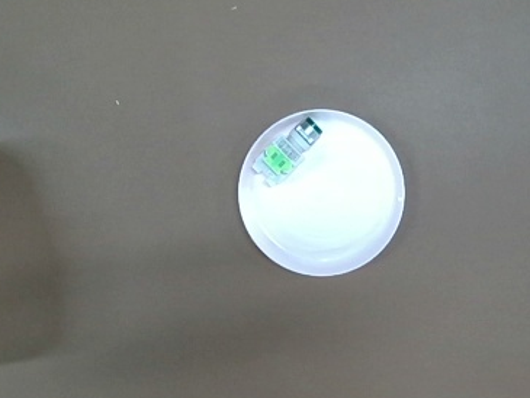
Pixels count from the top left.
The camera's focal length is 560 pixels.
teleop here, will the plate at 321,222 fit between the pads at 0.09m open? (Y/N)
N
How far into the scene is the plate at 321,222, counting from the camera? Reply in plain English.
The z-distance from the camera to the plate at 321,222 is 64.3cm.
